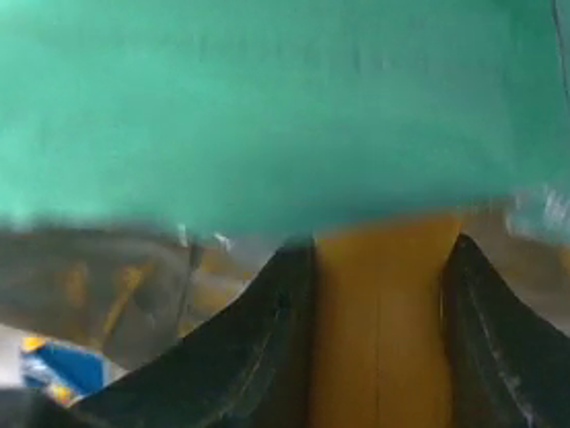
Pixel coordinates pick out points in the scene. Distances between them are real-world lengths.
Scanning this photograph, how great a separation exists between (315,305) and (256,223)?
0.072ft

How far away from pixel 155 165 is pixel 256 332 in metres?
0.023

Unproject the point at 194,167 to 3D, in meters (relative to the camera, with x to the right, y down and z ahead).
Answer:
(-0.011, -0.006, 0.100)

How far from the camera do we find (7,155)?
9.7 centimetres

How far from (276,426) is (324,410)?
0.028 metres

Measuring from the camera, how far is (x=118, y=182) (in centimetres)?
9.9

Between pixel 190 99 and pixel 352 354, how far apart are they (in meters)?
0.043

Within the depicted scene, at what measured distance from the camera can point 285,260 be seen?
13.2 centimetres

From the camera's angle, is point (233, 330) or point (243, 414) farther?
point (233, 330)

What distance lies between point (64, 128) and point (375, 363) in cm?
5.2

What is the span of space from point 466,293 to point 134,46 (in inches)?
2.15

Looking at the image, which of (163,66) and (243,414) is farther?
(163,66)

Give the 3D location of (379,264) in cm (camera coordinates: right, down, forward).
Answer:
(1.4, 0.7, 12.0)

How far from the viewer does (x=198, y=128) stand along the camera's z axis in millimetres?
99

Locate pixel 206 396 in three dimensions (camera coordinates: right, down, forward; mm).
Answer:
(-7, 17, 80)

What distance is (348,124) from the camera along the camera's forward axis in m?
0.100

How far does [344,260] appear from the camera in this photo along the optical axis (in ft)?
0.397

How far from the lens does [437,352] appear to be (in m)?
0.116

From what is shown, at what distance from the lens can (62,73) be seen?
3.83 inches

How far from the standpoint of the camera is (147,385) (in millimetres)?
83
